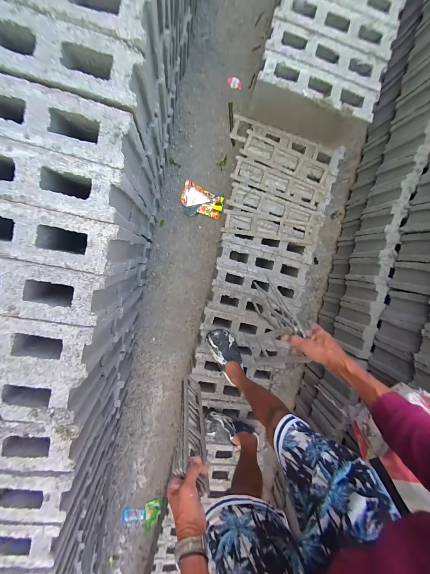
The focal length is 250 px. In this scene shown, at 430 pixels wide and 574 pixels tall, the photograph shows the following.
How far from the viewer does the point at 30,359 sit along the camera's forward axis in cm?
43.9

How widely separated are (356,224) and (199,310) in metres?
0.885

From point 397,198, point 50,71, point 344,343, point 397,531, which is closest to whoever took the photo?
point 397,531

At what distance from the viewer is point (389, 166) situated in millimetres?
1011

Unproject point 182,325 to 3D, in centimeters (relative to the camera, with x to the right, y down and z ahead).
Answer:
(-17.4, 20.5, 129.7)

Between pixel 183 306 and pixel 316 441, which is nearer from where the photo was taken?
pixel 316 441

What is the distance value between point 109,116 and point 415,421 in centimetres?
68.5

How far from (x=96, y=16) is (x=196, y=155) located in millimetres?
851

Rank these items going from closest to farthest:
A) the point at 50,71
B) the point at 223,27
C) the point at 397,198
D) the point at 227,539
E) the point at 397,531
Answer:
the point at 397,531 < the point at 50,71 < the point at 227,539 < the point at 397,198 < the point at 223,27

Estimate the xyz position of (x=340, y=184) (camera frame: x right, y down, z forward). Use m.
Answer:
(0.709, -0.577, 1.387)

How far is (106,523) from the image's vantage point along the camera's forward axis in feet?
4.528

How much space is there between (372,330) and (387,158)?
2.413 feet

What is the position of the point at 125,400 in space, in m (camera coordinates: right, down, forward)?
(-0.473, 0.600, 1.297)

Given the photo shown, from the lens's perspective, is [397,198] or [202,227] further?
[202,227]

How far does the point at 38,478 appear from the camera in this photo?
1.551 ft

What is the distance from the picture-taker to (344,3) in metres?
0.790

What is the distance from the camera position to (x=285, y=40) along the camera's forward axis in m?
0.772

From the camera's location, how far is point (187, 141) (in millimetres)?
1203

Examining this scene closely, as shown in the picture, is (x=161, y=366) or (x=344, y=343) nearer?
(x=344, y=343)

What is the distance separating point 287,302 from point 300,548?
783 millimetres

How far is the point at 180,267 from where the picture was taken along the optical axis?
126.5cm

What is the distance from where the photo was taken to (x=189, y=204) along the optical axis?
1242mm

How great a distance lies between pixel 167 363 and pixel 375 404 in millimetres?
1059
